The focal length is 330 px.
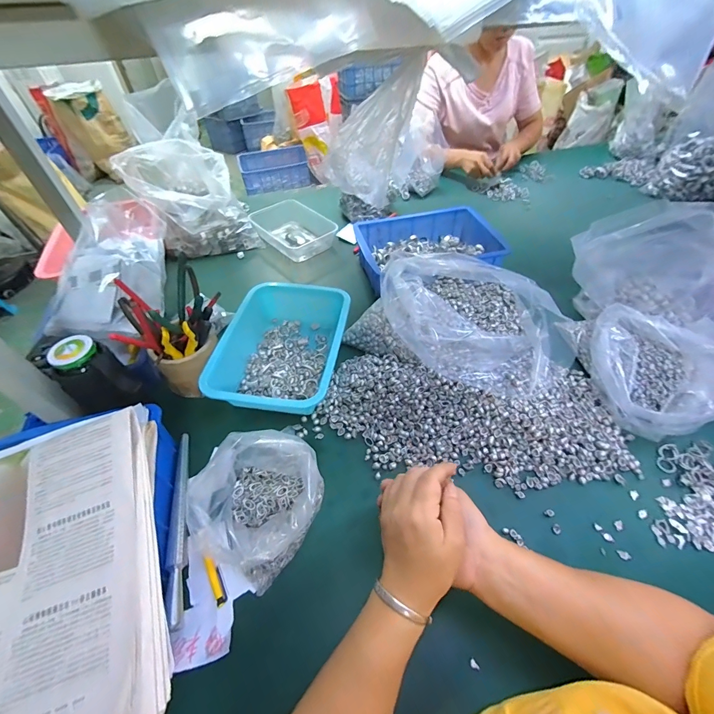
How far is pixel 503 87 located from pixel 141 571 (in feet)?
4.796

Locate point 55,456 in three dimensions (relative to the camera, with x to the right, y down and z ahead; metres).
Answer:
(-0.326, 0.108, 0.362)

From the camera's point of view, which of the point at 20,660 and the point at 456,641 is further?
the point at 456,641

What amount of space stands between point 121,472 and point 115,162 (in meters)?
0.681

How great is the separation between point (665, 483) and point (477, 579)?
32.6cm

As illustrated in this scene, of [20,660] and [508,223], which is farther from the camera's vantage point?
[508,223]

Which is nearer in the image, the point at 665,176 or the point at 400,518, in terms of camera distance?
the point at 400,518

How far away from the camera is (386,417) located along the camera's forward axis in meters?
0.512

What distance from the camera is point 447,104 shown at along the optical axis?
107.4 centimetres

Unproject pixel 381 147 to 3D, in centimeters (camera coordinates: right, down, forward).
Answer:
(2.3, -19.7, 31.5)

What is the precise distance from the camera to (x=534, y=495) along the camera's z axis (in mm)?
439

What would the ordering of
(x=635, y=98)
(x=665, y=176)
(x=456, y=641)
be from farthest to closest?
(x=635, y=98) > (x=665, y=176) > (x=456, y=641)

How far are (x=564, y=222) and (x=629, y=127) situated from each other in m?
0.460

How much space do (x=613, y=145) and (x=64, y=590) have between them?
1.593 metres

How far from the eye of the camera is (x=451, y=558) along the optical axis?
28.6 centimetres

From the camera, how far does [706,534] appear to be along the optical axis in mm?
396

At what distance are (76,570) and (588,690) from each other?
0.444 m

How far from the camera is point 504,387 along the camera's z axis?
0.509 meters

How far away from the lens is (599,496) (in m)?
0.435

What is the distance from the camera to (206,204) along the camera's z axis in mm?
758

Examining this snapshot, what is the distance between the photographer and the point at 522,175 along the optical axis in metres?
1.022

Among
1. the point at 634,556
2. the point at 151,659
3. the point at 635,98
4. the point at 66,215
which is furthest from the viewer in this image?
the point at 635,98

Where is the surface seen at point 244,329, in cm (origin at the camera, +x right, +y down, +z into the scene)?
(-19.8, -4.8, 58.9)
